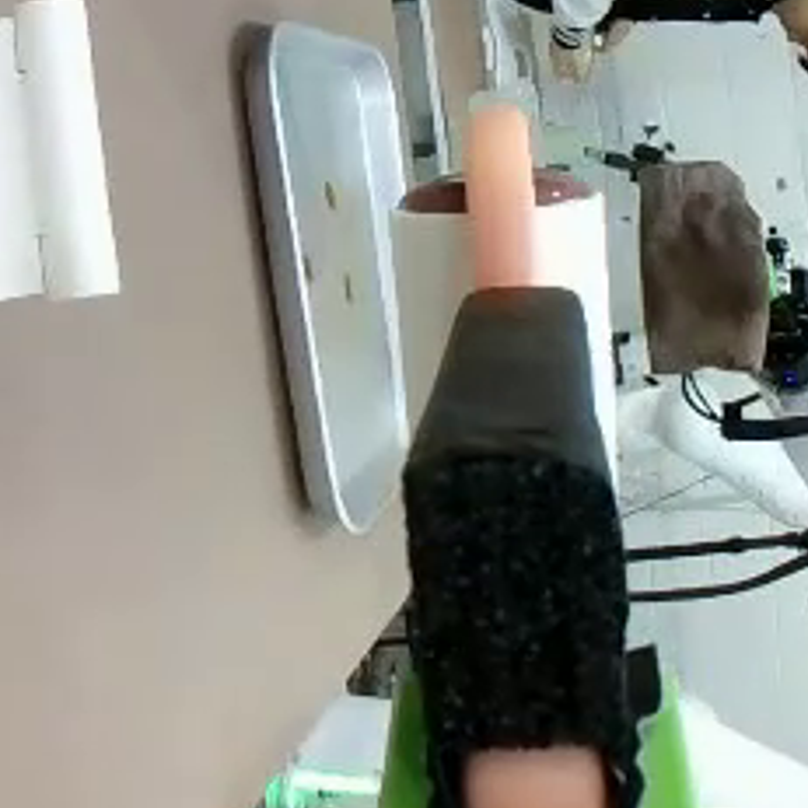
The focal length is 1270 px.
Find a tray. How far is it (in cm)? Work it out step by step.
Location: (320, 92)
Edges: (313, 29), (371, 522)
Apparent span = √((371 - 313)² + (522 - 29)²) = 496 px
True span ≈ 36.5 cm
Distance from the camera = focal length × true span / apparent span = 1270 × 36.5 / 496 = 93.5 cm
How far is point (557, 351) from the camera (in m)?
0.133
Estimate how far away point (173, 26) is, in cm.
72.0
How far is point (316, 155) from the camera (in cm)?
94.5
